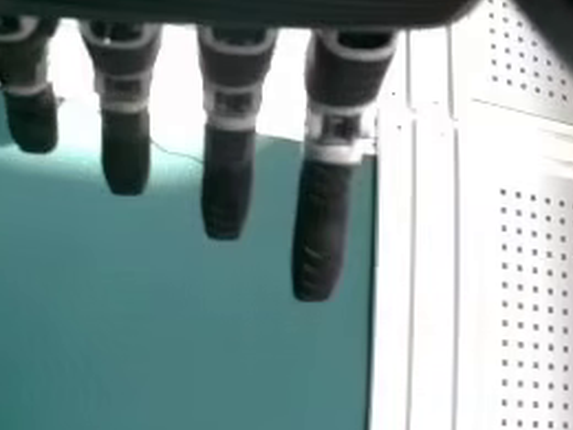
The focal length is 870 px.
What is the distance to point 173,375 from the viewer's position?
792mm

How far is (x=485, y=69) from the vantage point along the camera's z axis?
1057mm

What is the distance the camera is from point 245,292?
0.845 m

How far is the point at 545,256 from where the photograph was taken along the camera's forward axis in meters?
1.007

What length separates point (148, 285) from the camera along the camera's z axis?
2.643 feet

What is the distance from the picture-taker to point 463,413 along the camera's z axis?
2.948 ft

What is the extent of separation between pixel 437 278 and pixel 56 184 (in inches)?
16.14

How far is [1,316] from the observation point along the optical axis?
2.426 ft

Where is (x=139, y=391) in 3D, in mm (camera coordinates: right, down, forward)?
(-130, 160, 774)

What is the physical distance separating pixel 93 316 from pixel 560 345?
1.744 feet

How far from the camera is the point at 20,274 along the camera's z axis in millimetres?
757

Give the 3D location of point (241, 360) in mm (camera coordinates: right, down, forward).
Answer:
(-42, 138, 823)

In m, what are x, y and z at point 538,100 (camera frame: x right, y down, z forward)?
(0.317, -0.142, 1.078)

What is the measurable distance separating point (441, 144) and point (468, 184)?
0.176 ft

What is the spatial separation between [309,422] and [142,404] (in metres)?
0.167

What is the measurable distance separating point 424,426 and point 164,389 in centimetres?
27.1

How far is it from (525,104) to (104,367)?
0.611 m

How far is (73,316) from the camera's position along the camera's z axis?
0.767 m
